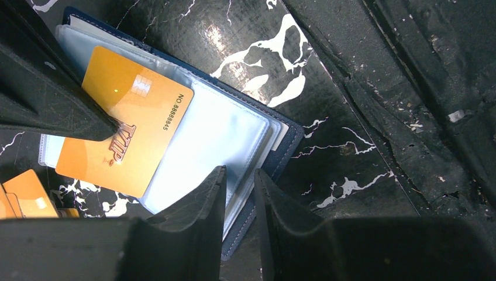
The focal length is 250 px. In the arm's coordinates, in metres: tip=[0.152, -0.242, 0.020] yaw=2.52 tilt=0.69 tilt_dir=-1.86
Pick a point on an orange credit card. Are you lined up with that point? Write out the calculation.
Orange credit card: at (145, 99)
Going straight down, the gripper lands at: (239, 173)
Error right in the picture ≈ -0.051 m
Error up in the picture ≈ 0.042 m
Picture right, in the arm's axes = (cos(yaw), sin(yaw)) = (cos(2.52), sin(2.52)) = (-0.813, 0.582)
Picture up, in the arm's axes = (-sin(yaw), cos(yaw)) = (-0.582, -0.813)
Move = error right × picture right + error up × picture up = -0.051 × (-0.813, 0.582) + 0.042 × (-0.582, -0.813) = (0.017, -0.064) m
Goal = tip + move = (0.152, -0.242) + (0.017, -0.064) = (0.169, -0.306) m
Distance to move = √(0.017² + (-0.064)²) = 0.066 m
Lined up (within 0.02 m)? 0.066 ≥ 0.02, so no
